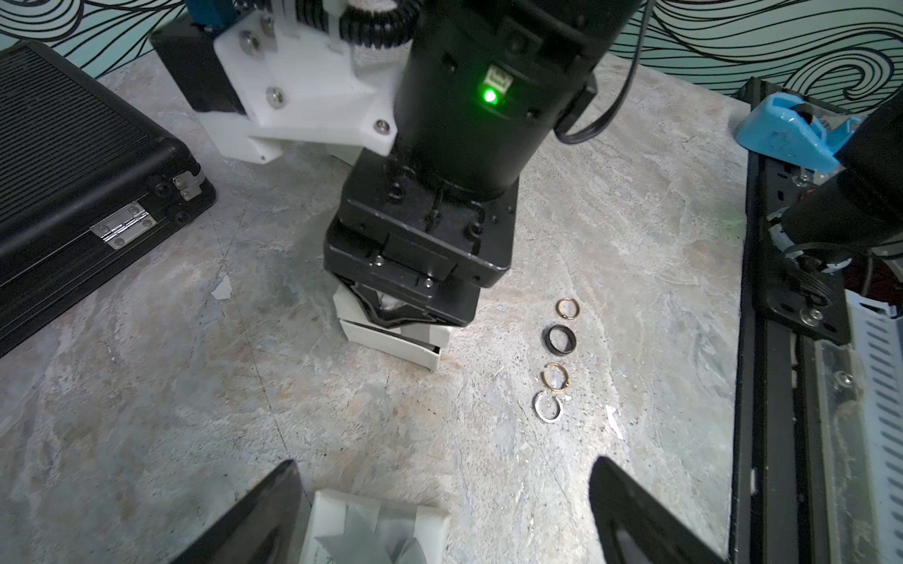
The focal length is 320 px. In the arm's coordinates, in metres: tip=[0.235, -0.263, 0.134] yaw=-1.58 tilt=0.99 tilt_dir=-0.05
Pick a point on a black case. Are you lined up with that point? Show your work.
Black case: at (105, 184)
Spot straight below the gripper: (436, 475)
Offset right in the image ≈ -0.234 m
Offset up in the image ≈ 0.166 m
Image right, in the arm's axes = (cos(yaw), sin(yaw)) = (cos(-1.58), sin(-1.58)) = (-0.009, -1.000)
Image up, in the arm's axes = (-sin(yaw), cos(yaw)) = (1.000, -0.009)
Move = offset right × image right + offset up × image up = -0.234 × (-0.009, -1.000) + 0.166 × (1.000, -0.009) = (0.168, 0.233) m
New position = tip + move = (0.235, -0.263) + (0.168, 0.233) = (0.403, -0.030) m
Length of the move = √(0.168² + 0.233²) = 0.287 m
Lined up (within 0.02 m)? 0.287 ≥ 0.02, so no
